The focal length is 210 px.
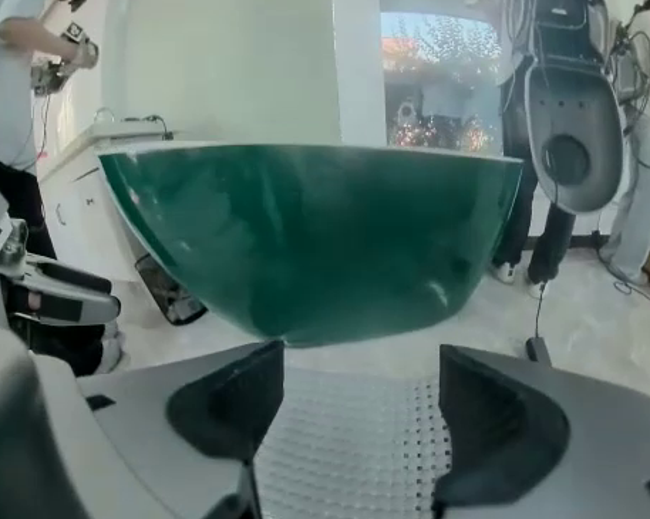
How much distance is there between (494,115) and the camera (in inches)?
33.73

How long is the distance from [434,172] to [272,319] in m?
0.500

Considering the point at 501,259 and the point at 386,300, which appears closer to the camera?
the point at 386,300

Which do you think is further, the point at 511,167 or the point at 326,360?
the point at 326,360

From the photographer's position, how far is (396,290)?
500 millimetres

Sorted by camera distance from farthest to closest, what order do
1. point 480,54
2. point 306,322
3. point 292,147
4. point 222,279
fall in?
point 480,54, point 306,322, point 222,279, point 292,147

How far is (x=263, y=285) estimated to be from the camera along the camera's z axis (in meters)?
0.473

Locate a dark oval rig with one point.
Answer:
(575, 142)

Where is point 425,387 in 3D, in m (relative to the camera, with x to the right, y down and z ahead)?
(0.239, 0.328, 0.462)

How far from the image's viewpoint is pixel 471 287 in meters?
0.543

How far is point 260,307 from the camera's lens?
52.4 centimetres

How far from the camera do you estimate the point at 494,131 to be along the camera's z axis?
2.951ft

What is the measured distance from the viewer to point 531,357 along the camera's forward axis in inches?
15.89

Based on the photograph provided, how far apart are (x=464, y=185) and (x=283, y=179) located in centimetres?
33.3

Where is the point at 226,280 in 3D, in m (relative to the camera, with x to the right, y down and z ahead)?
(-0.216, 0.048, 0.469)

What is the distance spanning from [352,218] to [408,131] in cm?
97.8

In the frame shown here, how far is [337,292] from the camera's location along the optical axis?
0.490 m

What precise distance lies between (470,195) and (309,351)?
1.939 feet
